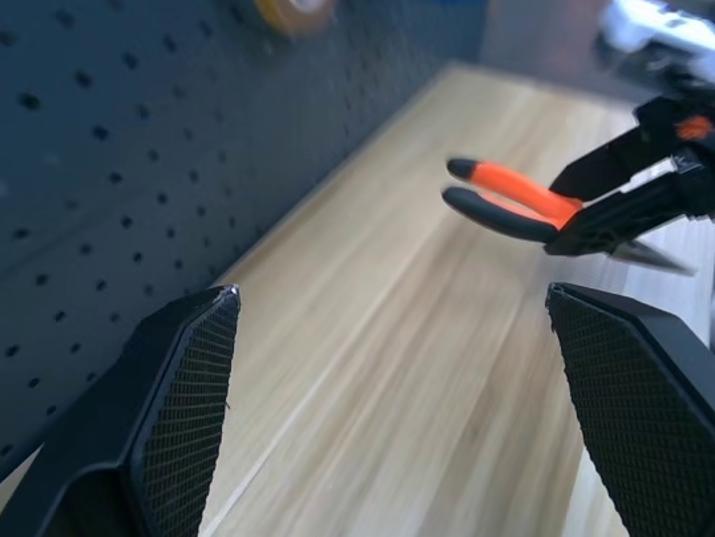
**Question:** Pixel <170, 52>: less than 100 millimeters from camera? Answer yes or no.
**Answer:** no

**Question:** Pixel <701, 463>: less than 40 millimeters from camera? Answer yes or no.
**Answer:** no

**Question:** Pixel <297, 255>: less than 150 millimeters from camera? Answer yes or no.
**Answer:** no

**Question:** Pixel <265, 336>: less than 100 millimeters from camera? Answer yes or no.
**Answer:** no

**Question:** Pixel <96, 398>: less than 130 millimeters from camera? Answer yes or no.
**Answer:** yes

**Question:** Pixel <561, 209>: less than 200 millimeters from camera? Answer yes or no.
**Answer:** no

